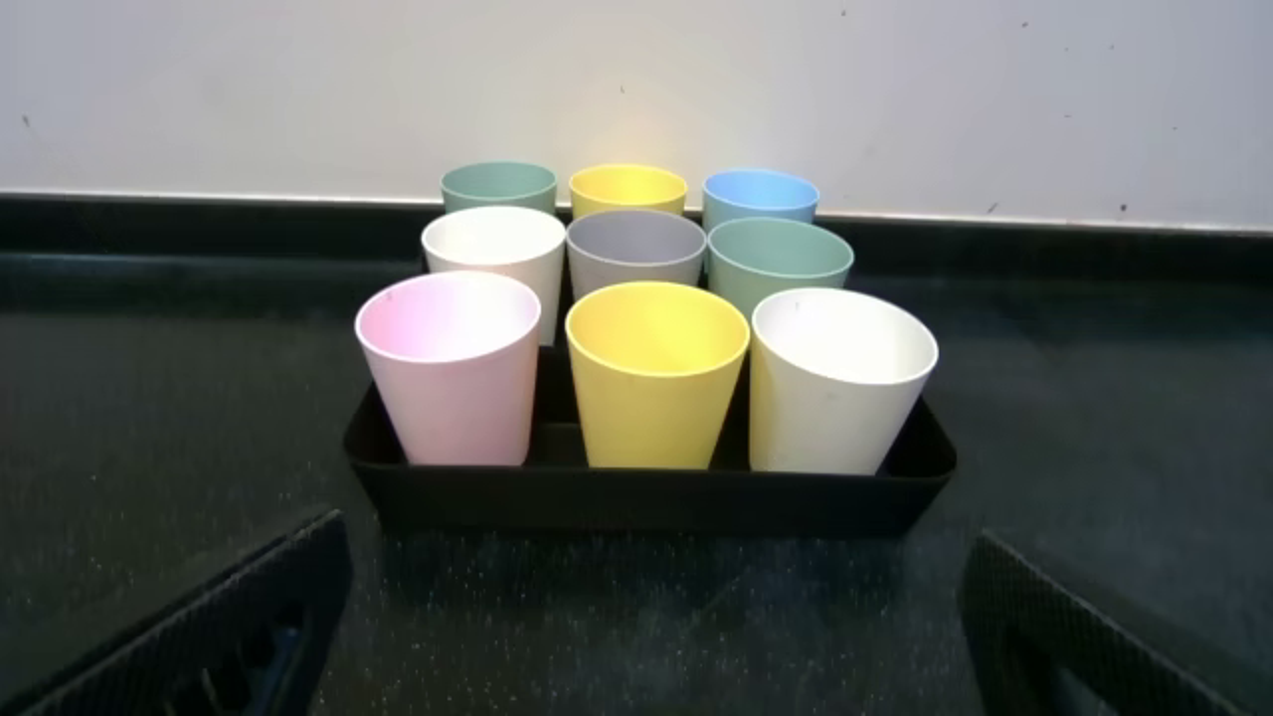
Versus the yellow cup at pixel <661, 335>, is the pink cup at pixel <448, 325> further right or further left in the image?
A: left
B: right
A
Using the pink cup at pixel <448, 325> as the anchor, which vertical direction in the image is the tray at pixel <553, 496>? Choose up or down.
A: down
B: up
A
is the yellow cup at pixel <661, 335> less than 10 centimeters across
A: No
B: Yes
B
Picture-wise, does getting the tray at pixel <553, 496> to the yellow cup at pixel <661, 335> require moving it down or up?
A: down
B: up
B
